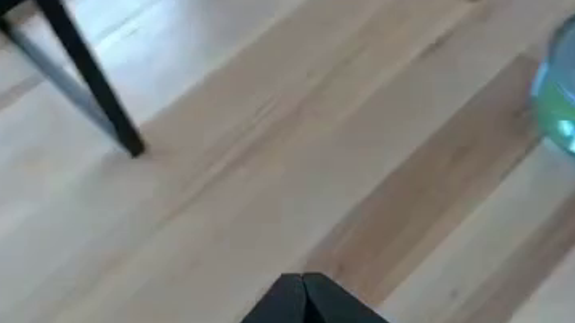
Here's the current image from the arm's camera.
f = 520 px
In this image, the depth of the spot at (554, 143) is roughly 275 millimetres.
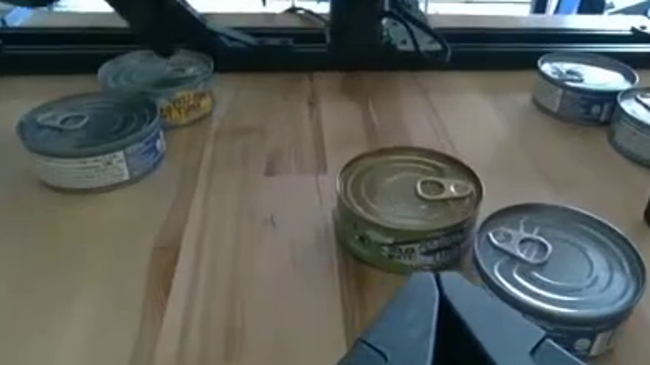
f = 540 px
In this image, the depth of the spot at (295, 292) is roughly 289 millimetres.
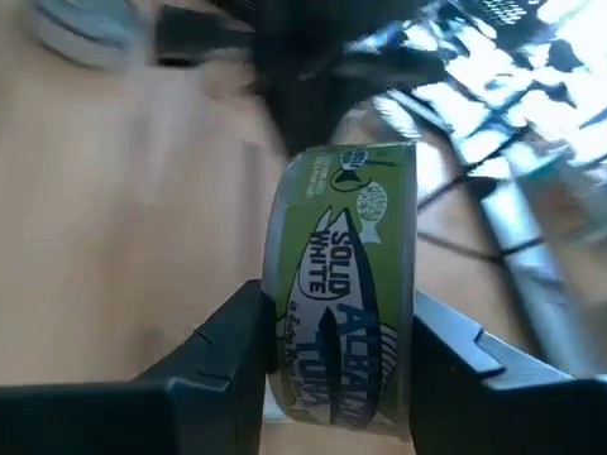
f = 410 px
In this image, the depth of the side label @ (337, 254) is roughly 87 millimetres.
